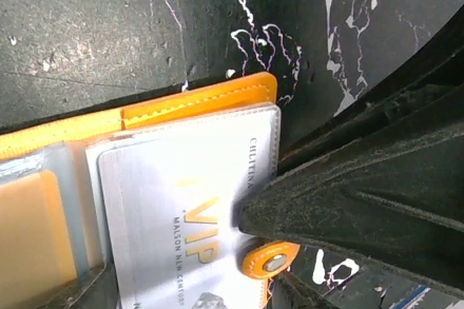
Q1. How far is the fingertip position from the tan-orange card holder at <22, 138>?
A1. 6.7 cm

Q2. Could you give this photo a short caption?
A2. Gripper reaching over a card holder

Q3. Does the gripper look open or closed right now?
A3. Open, at least partly

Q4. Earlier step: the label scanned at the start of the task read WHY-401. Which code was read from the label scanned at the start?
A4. WHY-401

Q5. In this image, how far are the gripper's fingertips from the silver VIP credit card at <180, 244>?
A5. 1.1 cm

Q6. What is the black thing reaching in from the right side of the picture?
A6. A gripper finger

